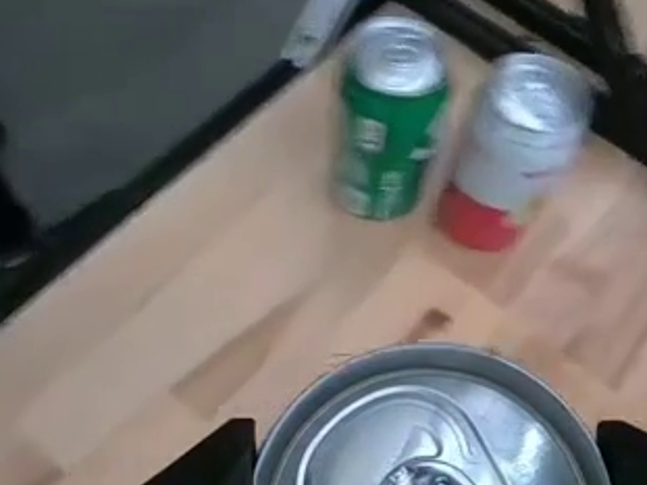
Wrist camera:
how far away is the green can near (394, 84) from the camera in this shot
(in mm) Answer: 351 mm
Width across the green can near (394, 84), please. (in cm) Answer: 5.2 cm
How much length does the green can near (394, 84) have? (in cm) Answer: 12.4 cm
